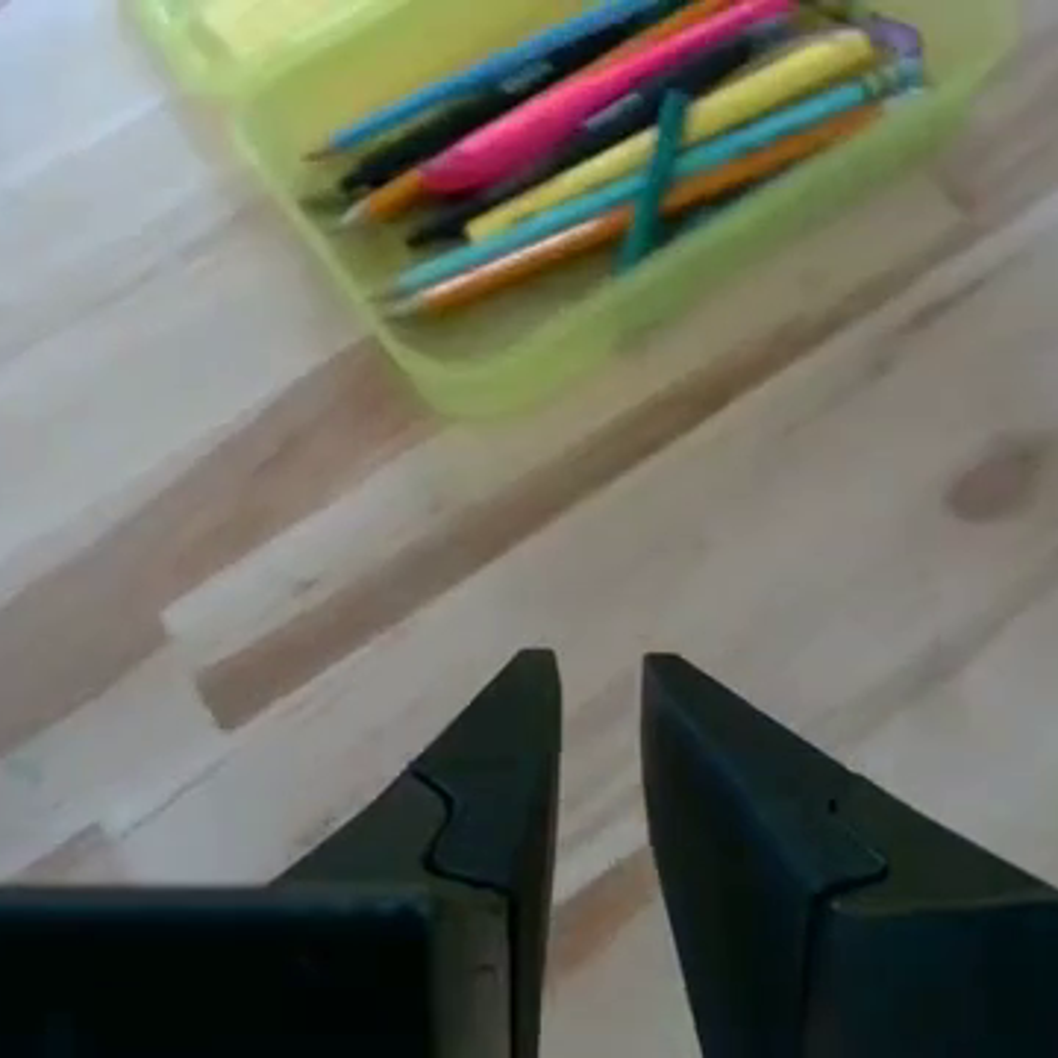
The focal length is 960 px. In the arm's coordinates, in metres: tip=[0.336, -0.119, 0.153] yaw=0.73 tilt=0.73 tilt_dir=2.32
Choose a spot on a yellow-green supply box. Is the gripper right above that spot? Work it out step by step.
Yellow-green supply box: pixel (304, 63)
Spot straight below the gripper: (574, 823)
Gap right in the image ≈ -0.095 m
Gap up in the image ≈ 0.269 m
Image right, in the arm's axes = (cos(yaw), sin(yaw)) = (cos(0.73), sin(0.73)) = (0.745, 0.667)
Image up, in the arm's axes = (-sin(yaw), cos(yaw)) = (-0.667, 0.745)
Move = gap right × image right + gap up × image up = -0.095 × (0.745, 0.667) + 0.269 × (-0.667, 0.745) = (-0.250, 0.137) m
Goal = tip + move = (0.336, -0.119) + (-0.250, 0.137) = (0.086, 0.018) m
Distance to move = √((-0.250)² + 0.137²) = 0.285 m
Lined up (within 0.02 m)? 0.285 ≥ 0.02, so no
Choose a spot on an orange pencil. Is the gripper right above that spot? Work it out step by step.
Orange pencil: pixel (448, 295)
Spot straight below the gripper: (574, 823)
Gap right in the image ≈ -0.038 m
Gap up in the image ≈ 0.161 m
Image right, in the arm's axes = (cos(yaw), sin(yaw)) = (cos(0.73), sin(0.73)) = (0.745, 0.667)
Image up, in the arm's axes = (-sin(yaw), cos(yaw)) = (-0.667, 0.745)
Move = gap right × image right + gap up × image up = -0.038 × (0.745, 0.667) + 0.161 × (-0.667, 0.745) = (-0.136, 0.095) m
Goal = tip + move = (0.336, -0.119) + (-0.136, 0.095) = (0.200, -0.024) m
Distance to move = √((-0.136)² + 0.095²) = 0.166 m
Lined up (within 0.02 m)? 0.166 ≥ 0.02, so no
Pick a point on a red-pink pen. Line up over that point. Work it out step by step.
Red-pink pen: pixel (506, 145)
Spot straight below the gripper: (574, 823)
Gap right in the image ≈ -0.019 m
Gap up in the image ≈ 0.210 m
Image right, in the arm's axes = (cos(yaw), sin(yaw)) = (cos(0.73), sin(0.73)) = (0.745, 0.667)
Image up, in the arm's axes = (-sin(yaw), cos(yaw)) = (-0.667, 0.745)
Move = gap right × image right + gap up × image up = -0.019 × (0.745, 0.667) + 0.210 × (-0.667, 0.745) = (-0.154, 0.144) m
Goal = tip + move = (0.336, -0.119) + (-0.154, 0.144) = (0.182, 0.025) m
Distance to move = √((-0.154)² + 0.144²) = 0.211 m
Lined up before moving (within 0.02 m)? 0.211 ≥ 0.02, so no
